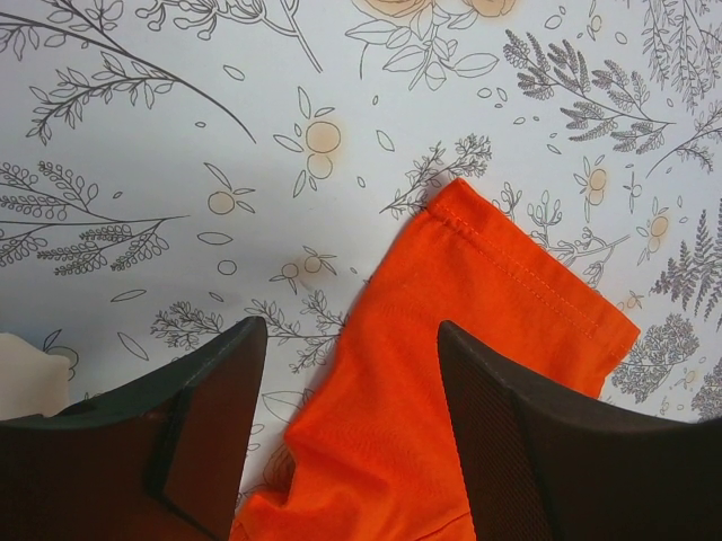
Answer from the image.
**Distance, please: fingertips to the orange cloth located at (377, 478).
[A] 4.7 centimeters [B] 9.6 centimeters**
B

